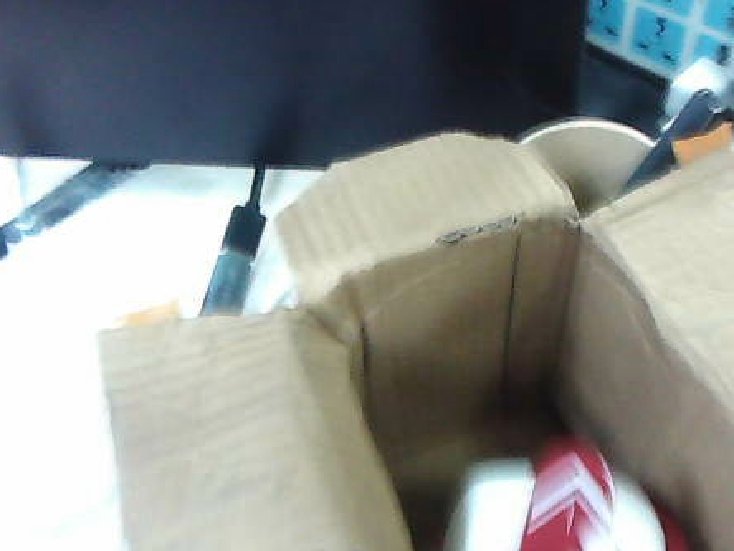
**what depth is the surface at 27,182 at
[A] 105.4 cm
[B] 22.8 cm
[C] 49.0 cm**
C

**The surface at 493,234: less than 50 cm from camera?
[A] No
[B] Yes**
B

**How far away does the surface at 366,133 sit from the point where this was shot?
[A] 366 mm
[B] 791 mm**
A

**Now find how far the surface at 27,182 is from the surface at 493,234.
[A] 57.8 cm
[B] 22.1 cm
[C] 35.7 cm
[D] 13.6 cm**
C

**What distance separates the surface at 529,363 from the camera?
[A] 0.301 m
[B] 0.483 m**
A

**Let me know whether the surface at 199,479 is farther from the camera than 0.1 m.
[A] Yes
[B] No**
A

